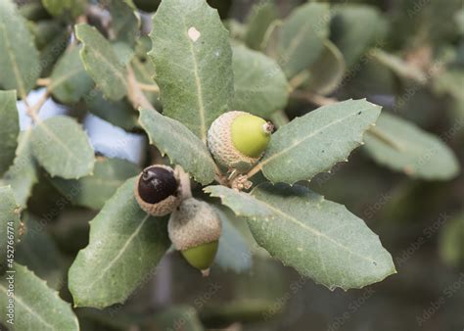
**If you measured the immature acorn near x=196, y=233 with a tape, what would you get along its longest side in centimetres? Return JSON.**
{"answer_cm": 2.0}

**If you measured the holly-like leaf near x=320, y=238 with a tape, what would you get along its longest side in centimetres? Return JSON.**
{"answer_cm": 4.0}

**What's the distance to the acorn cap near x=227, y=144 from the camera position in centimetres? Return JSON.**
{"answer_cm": 26.4}

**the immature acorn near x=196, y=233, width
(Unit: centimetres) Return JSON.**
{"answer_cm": 1.4}

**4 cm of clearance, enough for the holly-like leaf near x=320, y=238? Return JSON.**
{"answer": true}

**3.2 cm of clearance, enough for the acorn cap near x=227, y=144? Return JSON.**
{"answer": true}

